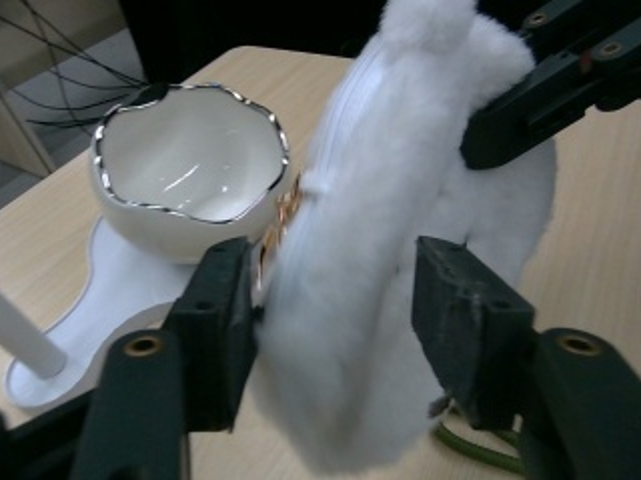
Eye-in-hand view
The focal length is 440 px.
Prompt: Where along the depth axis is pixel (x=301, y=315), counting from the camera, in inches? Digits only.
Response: 3.8

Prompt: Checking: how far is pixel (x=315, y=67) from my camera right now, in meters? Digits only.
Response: 0.551

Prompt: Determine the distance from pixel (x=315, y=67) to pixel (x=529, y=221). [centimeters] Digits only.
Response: 44.7

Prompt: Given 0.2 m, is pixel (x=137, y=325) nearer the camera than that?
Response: No.

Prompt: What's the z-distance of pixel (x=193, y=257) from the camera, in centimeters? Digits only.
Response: 27.5

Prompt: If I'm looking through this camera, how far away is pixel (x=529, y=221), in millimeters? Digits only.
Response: 167

